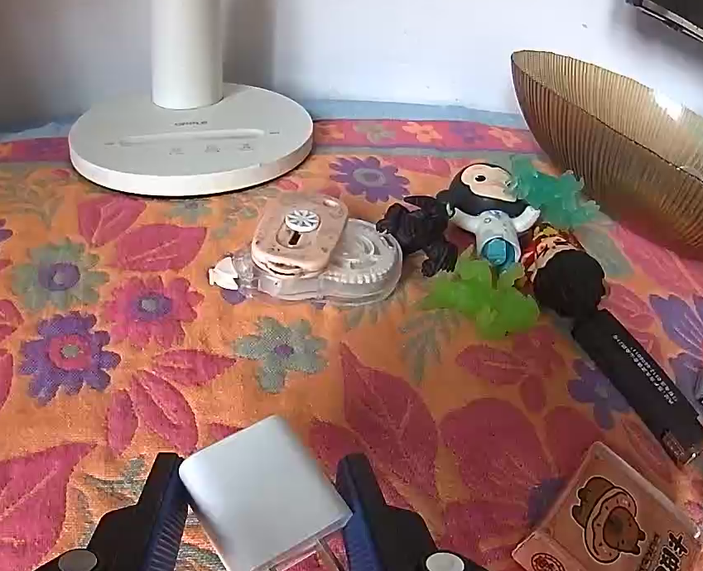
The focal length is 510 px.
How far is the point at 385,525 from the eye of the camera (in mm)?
88

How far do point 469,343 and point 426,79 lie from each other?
0.330 meters

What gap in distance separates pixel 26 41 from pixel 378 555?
42.8 centimetres

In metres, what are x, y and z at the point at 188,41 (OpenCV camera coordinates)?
(-0.097, -0.160, 0.290)

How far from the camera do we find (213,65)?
31.4 cm

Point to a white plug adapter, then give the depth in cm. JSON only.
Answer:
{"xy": [263, 495], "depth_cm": 9.2}

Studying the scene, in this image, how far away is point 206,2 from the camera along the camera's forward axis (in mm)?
279

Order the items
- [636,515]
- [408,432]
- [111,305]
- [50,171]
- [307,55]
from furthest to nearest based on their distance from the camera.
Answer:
[307,55] → [50,171] → [111,305] → [408,432] → [636,515]

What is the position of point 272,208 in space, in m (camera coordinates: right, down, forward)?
(-0.033, -0.032, 0.210)

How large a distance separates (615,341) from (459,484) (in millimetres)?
106

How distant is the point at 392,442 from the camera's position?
6.26 inches

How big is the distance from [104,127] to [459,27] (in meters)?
0.325

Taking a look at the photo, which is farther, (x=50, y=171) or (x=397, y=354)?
(x=50, y=171)

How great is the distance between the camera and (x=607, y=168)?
0.266 m

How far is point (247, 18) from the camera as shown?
0.371m

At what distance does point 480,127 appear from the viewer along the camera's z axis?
0.392 meters

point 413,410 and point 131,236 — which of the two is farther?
point 131,236

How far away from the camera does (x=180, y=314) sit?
18.9 centimetres
